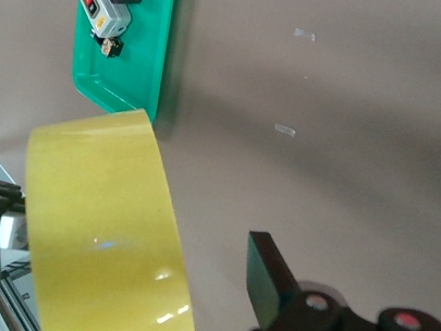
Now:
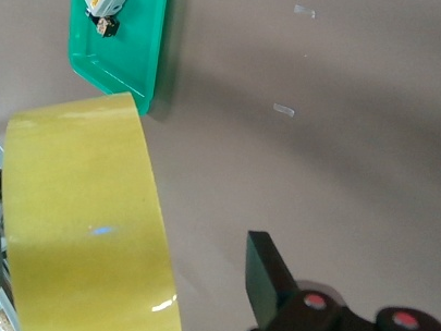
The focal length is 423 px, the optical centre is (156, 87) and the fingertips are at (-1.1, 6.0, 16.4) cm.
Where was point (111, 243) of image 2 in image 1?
[129, 251]
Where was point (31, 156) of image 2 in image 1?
[51, 168]
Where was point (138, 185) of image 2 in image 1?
[154, 196]
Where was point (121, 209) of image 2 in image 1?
[139, 219]
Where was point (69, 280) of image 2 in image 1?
[88, 286]
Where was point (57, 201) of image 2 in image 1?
[77, 211]
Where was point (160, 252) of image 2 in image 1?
[175, 260]
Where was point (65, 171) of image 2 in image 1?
[86, 183]
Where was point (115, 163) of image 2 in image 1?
[132, 175]
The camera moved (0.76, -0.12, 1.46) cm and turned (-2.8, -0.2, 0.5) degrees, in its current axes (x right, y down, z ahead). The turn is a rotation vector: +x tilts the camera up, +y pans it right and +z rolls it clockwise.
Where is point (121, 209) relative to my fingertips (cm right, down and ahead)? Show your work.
Match in image 1: (139, 219)
Lens distortion: small
Corrected for the turn = (139, 219) rotated by (2.8, 0.2, -0.5) degrees = (142, 197)
Shift in x = 142 - 121 = 21 px
Pixels from centre = 142 - 156 = -14 px
Depth = (focal length · move right - pixels from centre · move ahead) / shift = (423 · 0.76 - (-14) · 1.46) / 21 = (321.48 - (-20.44)) / 21 = 341.92 / 21 = 16.3 cm
Right of the camera = (x - centre x) · depth / focal length = (121 - 156) · 16.3 / 423 = -1.3 cm
Down from the camera = (y - centre y) · depth / focal length = (209 - 87) · 16.3 / 423 = 4.7 cm
Offset = (right, down, depth) - fingertips = (-1.3, 4.7, 16.3) - (-1.1, 6.0, 16.4) = (-0.2, -1.3, -0.1) cm
Between the fingers? maybe
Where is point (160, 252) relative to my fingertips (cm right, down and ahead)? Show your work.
Match in image 1: (175, 260)
Lens distortion: small
Corrected for the turn = (175, 260) rotated by (2.8, 0.2, -0.5) degrees = (178, 236)
Shift in x = 178 - 160 = 18 px
Pixels from centre = 178 - 156 = 22 px
Depth = (focal length · move right - pixels from centre · move ahead) / shift = (423 · 0.76 - 22 · 1.46) / 18 = (321.48 - 32.12) / 18 = 289.36 / 18 = 16.1 cm
Right of the camera = (x - centre x) · depth / focal length = (160 - 156) · 16.1 / 423 = 0.2 cm
Down from the camera = (y - centre y) · depth / focal length = (252 - 87) · 16.1 / 423 = 6.3 cm
Offset = (right, down, depth) - fingertips = (0.2, 6.3, 16.1) - (-1.1, 6.0, 16.4) = (1.3, 0.3, -0.3) cm
Between the fingers? yes
